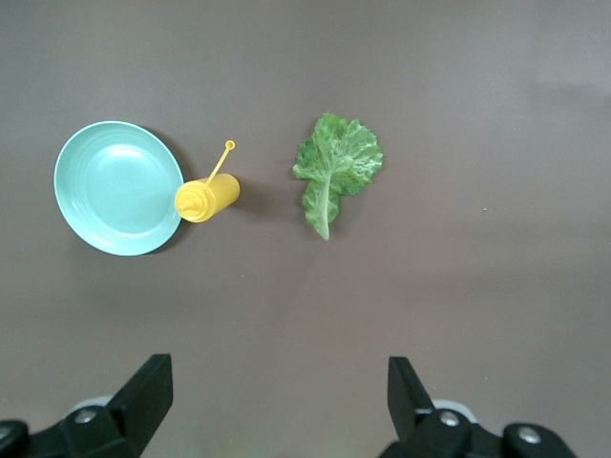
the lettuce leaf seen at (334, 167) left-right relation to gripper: right
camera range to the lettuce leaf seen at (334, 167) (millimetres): 521
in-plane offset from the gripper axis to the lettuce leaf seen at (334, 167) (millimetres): right by 52; up by 106
